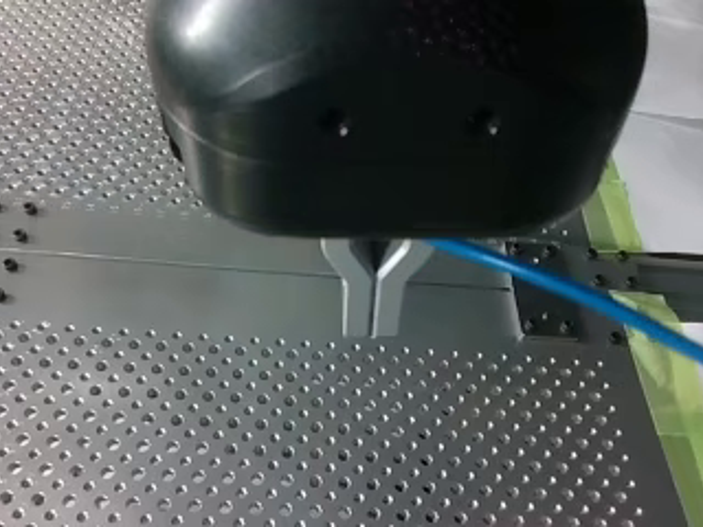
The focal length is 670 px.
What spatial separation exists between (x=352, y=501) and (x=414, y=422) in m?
0.08

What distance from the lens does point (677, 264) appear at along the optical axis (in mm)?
642

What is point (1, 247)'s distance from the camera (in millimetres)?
536

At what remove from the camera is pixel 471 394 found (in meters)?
0.52

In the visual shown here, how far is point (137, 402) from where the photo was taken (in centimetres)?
47.3

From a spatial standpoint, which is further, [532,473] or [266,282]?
[266,282]

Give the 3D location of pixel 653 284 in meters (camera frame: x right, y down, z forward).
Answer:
(0.274, 0.019, 0.621)

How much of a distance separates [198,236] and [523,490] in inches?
12.95

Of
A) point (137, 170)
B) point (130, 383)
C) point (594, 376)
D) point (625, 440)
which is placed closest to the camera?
point (130, 383)

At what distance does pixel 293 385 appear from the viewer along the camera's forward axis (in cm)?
49.9

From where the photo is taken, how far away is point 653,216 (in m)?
0.67

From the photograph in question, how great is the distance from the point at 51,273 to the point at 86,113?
0.20 meters

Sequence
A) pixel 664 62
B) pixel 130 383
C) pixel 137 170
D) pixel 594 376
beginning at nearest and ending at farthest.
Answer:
pixel 130 383
pixel 594 376
pixel 137 170
pixel 664 62

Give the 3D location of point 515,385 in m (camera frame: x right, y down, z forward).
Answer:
(0.128, 0.096, 0.529)

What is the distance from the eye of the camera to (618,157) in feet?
2.36

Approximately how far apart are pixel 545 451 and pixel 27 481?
0.36 meters

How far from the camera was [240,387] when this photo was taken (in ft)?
1.61

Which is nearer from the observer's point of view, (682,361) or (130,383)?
(130,383)

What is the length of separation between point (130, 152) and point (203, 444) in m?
0.30

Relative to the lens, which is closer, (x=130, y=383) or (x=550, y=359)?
(x=130, y=383)

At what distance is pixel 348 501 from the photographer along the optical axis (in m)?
0.45

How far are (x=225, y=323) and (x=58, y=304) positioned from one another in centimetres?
13.0

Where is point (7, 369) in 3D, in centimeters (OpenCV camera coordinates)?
(-24.8, 7.7, 47.2)
